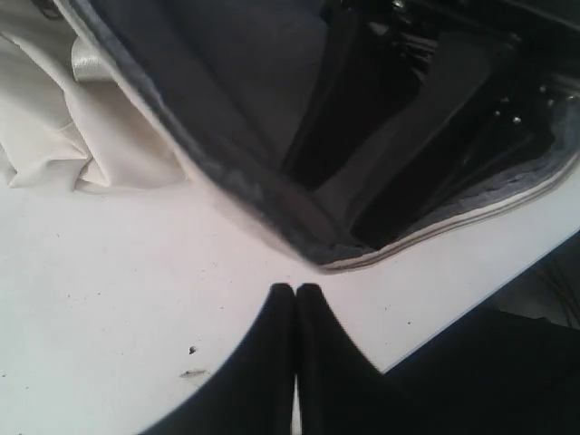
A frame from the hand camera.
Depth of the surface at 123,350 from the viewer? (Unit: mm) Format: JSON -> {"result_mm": 290}
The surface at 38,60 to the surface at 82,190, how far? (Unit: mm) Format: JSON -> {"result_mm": 106}
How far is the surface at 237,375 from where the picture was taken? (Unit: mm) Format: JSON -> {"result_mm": 75}
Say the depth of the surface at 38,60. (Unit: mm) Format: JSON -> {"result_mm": 235}
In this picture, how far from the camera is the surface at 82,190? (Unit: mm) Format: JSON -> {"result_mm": 317}
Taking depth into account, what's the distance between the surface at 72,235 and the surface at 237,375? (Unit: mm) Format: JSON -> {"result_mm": 281}
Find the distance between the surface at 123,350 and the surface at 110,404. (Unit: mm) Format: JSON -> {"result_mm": 32}
